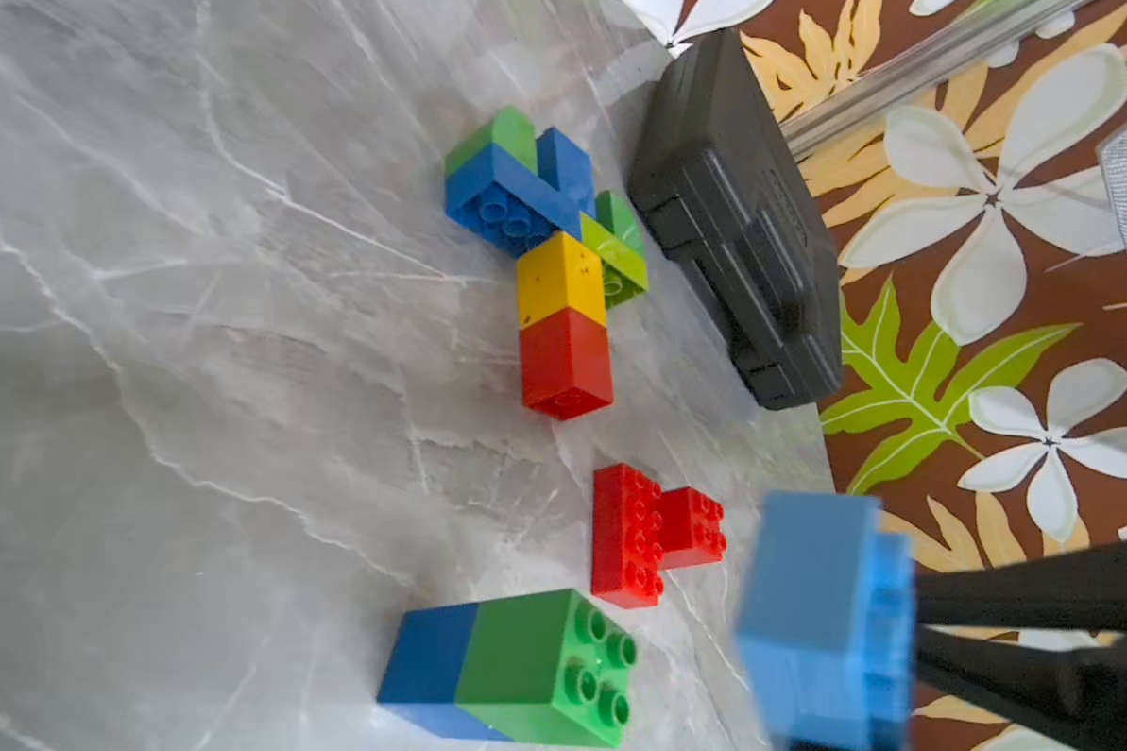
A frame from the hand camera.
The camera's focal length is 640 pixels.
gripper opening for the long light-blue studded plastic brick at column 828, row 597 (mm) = 31
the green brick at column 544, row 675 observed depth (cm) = 17.0
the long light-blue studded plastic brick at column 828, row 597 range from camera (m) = 0.107
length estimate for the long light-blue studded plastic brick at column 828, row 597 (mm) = 44
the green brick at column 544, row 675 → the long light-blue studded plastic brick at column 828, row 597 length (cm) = 8.2
